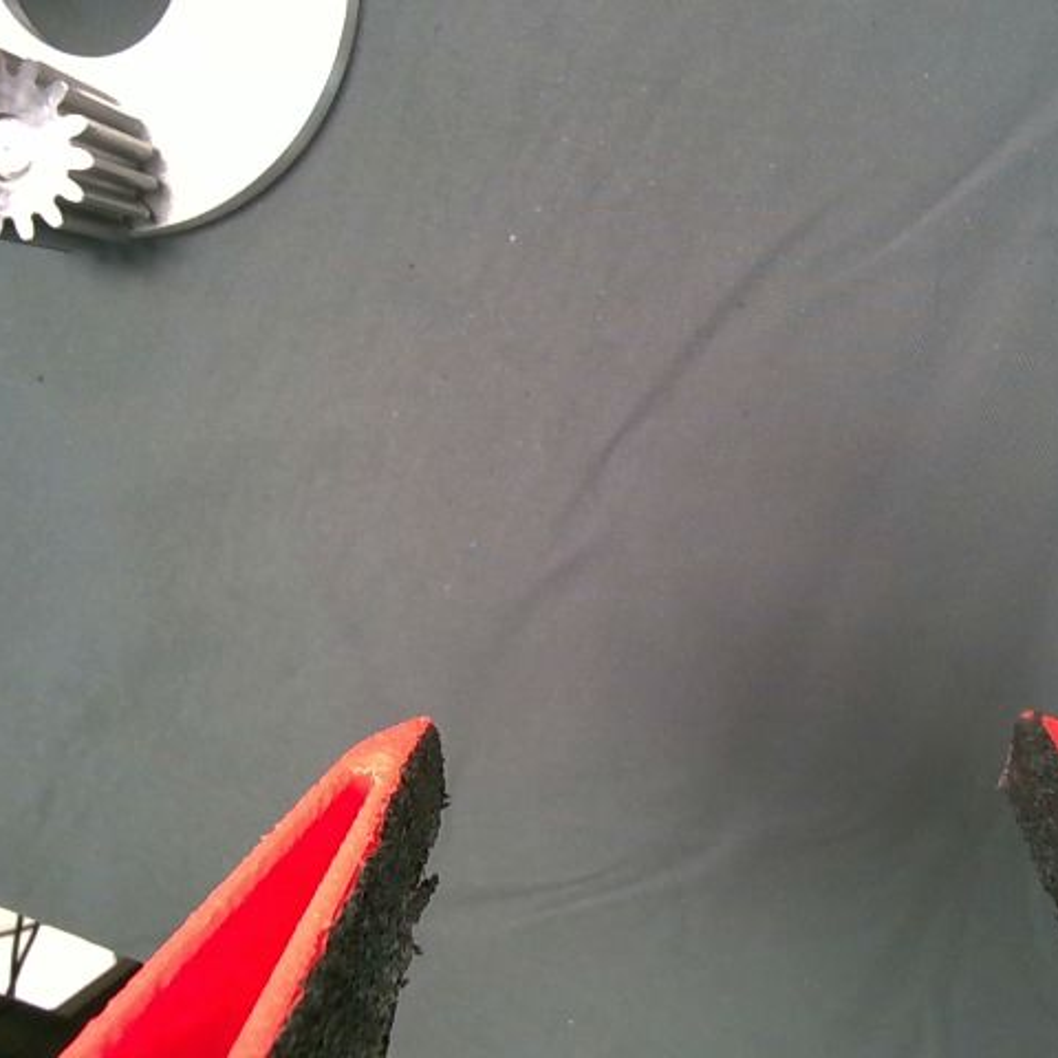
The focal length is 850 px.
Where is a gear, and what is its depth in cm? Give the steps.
Position in the image: (36, 144)
Opposite edges: (50, 71), (50, 228)
Apparent size = 228 - 71 = 157 px
Physical size: about 3.5 cm
Depth = focal length * physical size / apparent size = 850 * 3.5 / 157 = 18.9 cm
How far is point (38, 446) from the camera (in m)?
0.24
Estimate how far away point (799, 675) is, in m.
0.25
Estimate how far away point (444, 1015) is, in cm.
27.2
